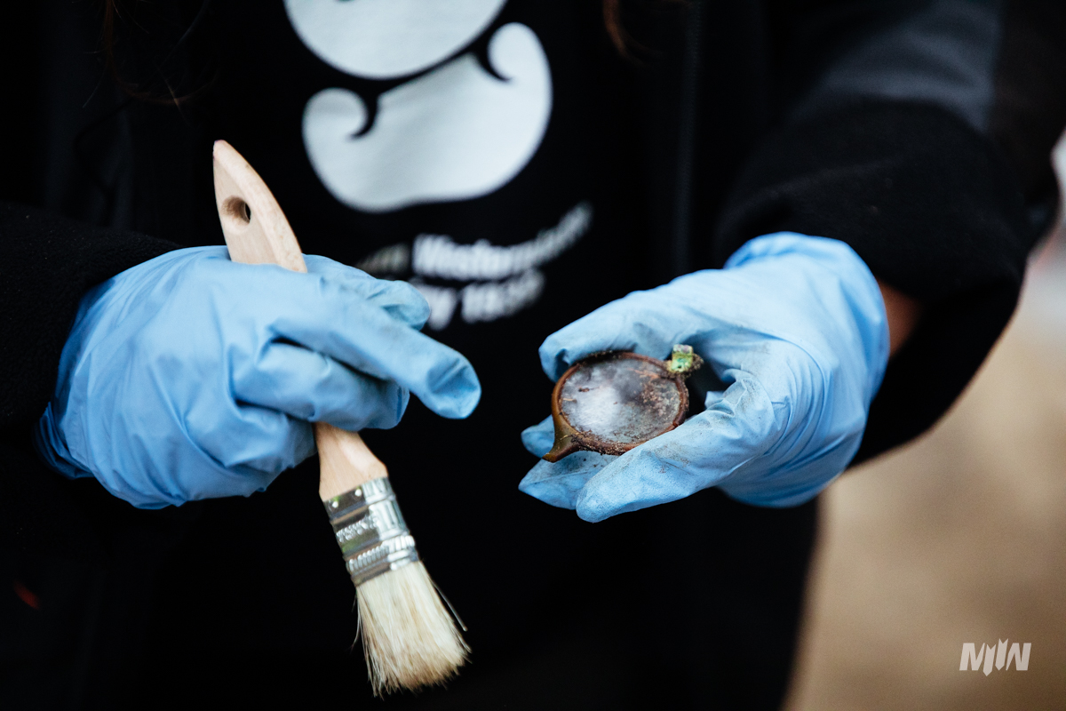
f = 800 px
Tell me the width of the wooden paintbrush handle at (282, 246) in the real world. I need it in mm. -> 27 millimetres
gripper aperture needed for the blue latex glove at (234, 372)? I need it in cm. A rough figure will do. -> 9 centimetres
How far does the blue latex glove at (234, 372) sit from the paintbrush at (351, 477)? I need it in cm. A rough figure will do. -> 6 centimetres
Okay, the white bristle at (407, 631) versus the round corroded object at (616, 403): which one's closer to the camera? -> the white bristle
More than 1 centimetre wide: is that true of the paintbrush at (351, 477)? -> yep
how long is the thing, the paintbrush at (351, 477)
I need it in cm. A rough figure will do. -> 22 centimetres
